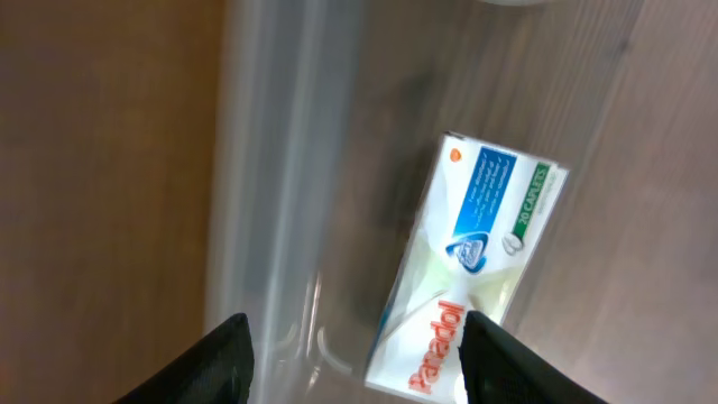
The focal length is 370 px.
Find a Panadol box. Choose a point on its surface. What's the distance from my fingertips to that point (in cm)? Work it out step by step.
Where the fingertips would meet: pixel (355, 332), depth ≈ 9.5 cm
Panadol box: pixel (491, 191), depth ≈ 14.2 cm
Forward = object depth - fingertip depth = 14.2 - 9.5 = 4.7 cm
Right of the fingertips ≈ 5.3 cm
Down from the fingertips ≈ -3.8 cm
Straight-line distance = sqrt(forward^2 + right^2 + down^2) = sqrt(4.7^2 + 5.3^2 + (-3.8)^2) = 8.0 cm
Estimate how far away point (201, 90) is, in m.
0.18
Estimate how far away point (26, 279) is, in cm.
22.8
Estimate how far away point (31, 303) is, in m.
0.23
